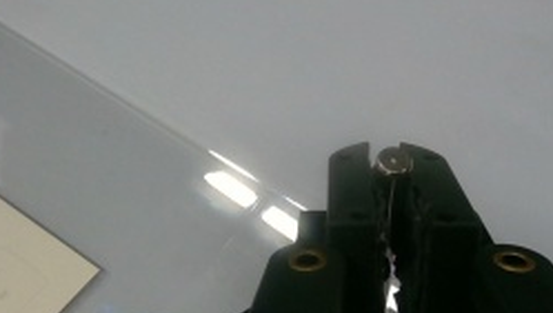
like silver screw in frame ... yes
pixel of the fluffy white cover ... not visible
